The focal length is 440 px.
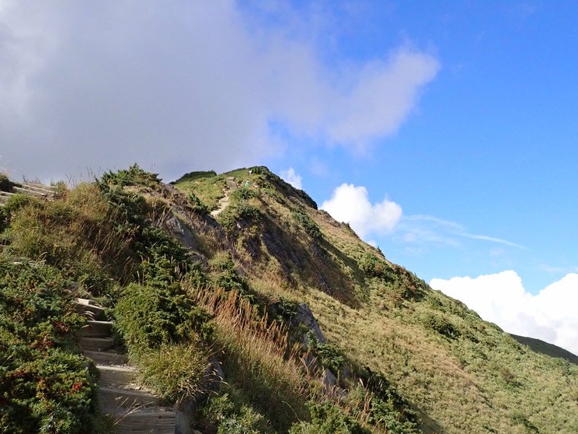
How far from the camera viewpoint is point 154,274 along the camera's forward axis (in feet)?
26.2

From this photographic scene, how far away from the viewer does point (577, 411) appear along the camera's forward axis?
21.9 meters

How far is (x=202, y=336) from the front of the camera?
606cm

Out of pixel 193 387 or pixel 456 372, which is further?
pixel 456 372

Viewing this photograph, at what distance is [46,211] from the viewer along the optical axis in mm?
8003

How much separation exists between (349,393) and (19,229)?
682 cm

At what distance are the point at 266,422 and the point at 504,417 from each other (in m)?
16.3

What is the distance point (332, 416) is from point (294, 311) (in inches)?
278

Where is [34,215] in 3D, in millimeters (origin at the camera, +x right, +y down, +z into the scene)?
(-4465, -12, 7726)

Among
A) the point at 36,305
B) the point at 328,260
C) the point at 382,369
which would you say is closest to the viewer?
the point at 36,305

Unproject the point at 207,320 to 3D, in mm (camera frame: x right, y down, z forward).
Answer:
(-1182, 1520, 6379)

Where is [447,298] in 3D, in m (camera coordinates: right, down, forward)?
(12.63, 6.52, 34.63)

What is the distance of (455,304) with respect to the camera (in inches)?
1348

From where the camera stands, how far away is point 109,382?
16.7 feet

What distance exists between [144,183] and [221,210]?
9141 millimetres

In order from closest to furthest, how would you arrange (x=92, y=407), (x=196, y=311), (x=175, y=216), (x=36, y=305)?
(x=92, y=407) < (x=36, y=305) < (x=196, y=311) < (x=175, y=216)

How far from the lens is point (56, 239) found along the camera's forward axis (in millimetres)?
7362

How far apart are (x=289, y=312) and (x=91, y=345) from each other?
7.02 metres

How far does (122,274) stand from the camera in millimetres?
8225

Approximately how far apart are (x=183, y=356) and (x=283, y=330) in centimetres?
544

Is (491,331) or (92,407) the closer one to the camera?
(92,407)

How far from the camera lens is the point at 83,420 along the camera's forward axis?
374 centimetres

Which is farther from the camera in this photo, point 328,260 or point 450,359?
point 328,260
